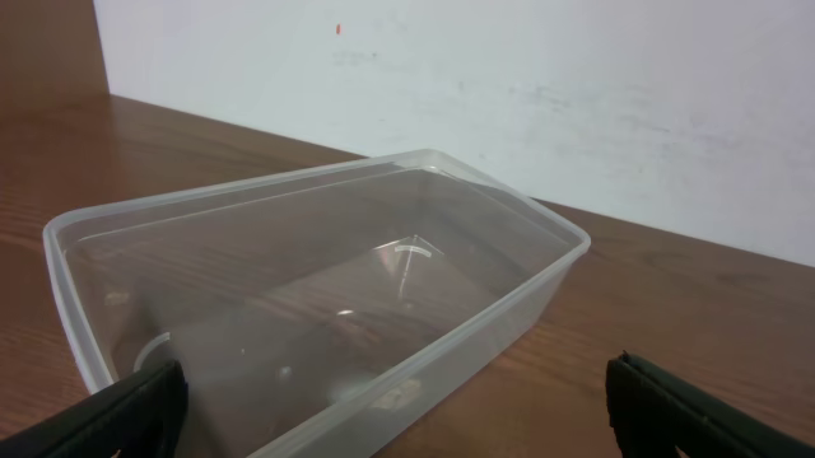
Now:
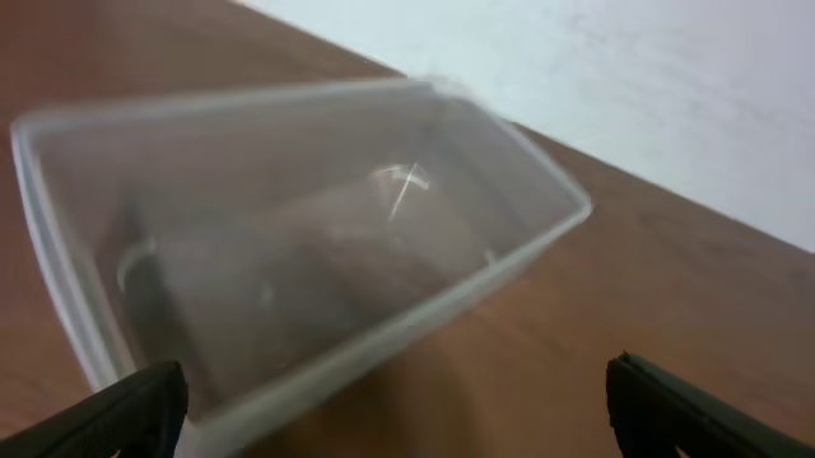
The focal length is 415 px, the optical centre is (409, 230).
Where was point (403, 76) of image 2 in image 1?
[392, 165]
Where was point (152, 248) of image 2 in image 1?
[166, 338]
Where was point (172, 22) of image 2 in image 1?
[180, 146]
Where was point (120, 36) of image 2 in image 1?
[134, 163]
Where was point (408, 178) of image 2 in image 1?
[411, 249]
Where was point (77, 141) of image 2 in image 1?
[99, 234]
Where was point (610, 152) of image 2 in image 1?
[599, 202]
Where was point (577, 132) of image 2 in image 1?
[563, 190]
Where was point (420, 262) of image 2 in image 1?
[434, 324]
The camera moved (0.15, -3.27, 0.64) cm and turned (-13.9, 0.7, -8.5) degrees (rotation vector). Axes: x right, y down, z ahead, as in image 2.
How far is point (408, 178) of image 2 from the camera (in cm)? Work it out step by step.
In image 1: (411, 249)
Lens distortion: small
Without the rotation = (411, 249) rotated by (13.9, -0.7, 8.5) degrees = (411, 147)
Parallax in y = 147 - 178 = -31 px
Pixels from centre = 147 - 230 = -83 px
Depth = (focal length * move down - pixels from centre * move ahead) / parallax = (415 * (-3.27) - (-83) * 0.64) / (-31) = (-1357.05 - (-53.12)) / (-31) = -1303.93 / (-31) = 42.1 cm
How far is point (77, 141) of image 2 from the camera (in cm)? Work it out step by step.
In image 1: (99, 234)
Lens distortion: small
Without the rotation = (99, 234) rotated by (13.9, -0.7, 8.5) degrees = (88, 82)
Parallax in y = 82 - 141 = -59 px
Pixels from centre = 82 - 230 = -148 px
Depth = (focal length * move down - pixels from centre * move ahead) / parallax = (415 * (-3.27) - (-148) * 0.64) / (-59) = (-1357.05 - (-94.72)) / (-59) = -1262.33 / (-59) = 21.4 cm
